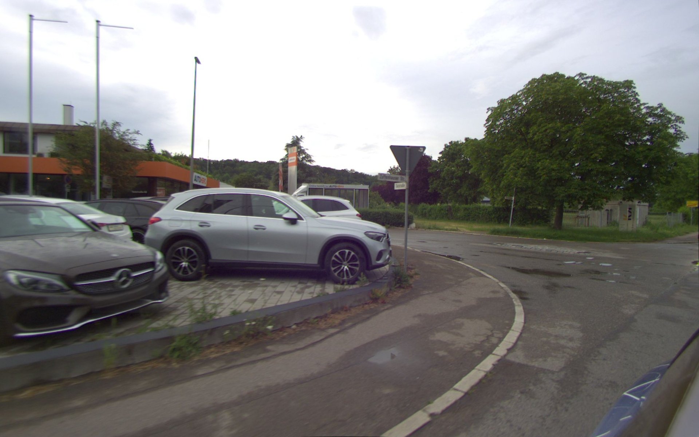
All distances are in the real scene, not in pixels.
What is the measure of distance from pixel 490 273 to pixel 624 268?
4296 millimetres

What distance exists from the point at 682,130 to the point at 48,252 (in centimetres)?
2604

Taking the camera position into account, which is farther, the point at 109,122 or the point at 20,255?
the point at 109,122

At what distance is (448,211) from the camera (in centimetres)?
4609

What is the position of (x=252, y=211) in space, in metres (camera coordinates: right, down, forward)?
(-1.65, -0.05, 6.45)

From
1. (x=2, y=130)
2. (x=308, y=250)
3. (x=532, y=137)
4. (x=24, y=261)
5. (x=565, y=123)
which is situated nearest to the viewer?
(x=24, y=261)

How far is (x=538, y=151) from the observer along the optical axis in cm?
2171

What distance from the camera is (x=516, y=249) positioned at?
1418 centimetres

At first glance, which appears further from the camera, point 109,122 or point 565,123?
point 109,122

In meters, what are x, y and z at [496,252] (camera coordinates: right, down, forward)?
(5.35, 1.31, 12.81)

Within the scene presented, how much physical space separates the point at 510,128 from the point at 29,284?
83.3 feet

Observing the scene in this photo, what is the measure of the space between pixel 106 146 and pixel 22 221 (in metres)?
23.8

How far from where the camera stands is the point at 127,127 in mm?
26413

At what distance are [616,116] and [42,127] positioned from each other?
133 feet

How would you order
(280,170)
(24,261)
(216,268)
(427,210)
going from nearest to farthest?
(24,261), (216,268), (427,210), (280,170)

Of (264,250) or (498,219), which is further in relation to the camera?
(498,219)

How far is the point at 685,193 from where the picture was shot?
158ft

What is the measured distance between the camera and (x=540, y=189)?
69.9 ft

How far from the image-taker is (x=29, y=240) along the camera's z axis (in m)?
3.90

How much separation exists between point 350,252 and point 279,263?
1.26 meters

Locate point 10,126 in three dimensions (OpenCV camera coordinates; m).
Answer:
(-26.88, -6.78, 29.04)

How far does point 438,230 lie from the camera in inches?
892

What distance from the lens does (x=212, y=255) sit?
6457 millimetres
